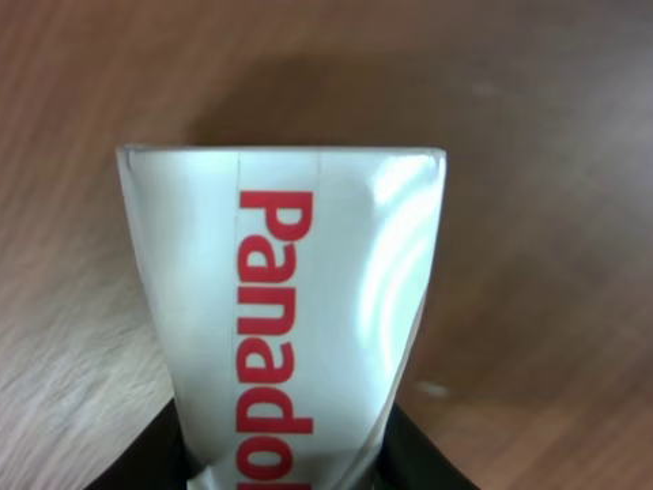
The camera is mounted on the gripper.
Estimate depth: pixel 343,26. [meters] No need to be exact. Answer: It's 0.09 meters away.
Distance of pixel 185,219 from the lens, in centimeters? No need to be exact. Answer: 6 centimeters.
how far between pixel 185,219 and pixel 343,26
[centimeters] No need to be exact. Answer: That's roughly 5 centimeters.
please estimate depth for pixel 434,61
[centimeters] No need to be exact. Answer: Pixel 434,61 sits about 9 centimeters away.
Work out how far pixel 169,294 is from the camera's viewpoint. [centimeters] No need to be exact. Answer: Pixel 169,294 sits about 7 centimeters away.
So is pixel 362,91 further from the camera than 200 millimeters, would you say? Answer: No.
